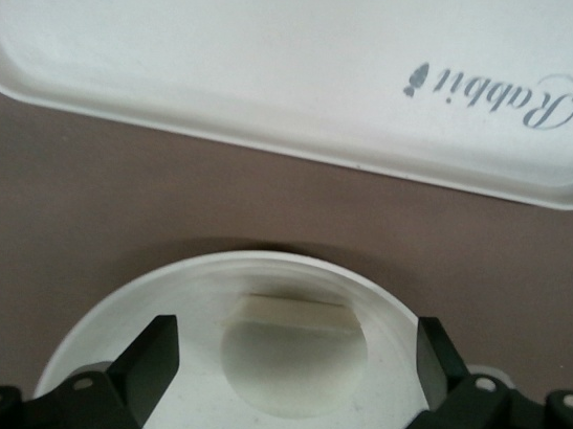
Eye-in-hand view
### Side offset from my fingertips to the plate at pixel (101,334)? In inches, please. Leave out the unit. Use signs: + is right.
-3.4

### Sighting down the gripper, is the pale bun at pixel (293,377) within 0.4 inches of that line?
Nope

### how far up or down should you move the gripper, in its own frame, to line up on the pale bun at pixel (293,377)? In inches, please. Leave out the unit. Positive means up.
-0.9

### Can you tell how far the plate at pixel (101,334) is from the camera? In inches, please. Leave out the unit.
7.0

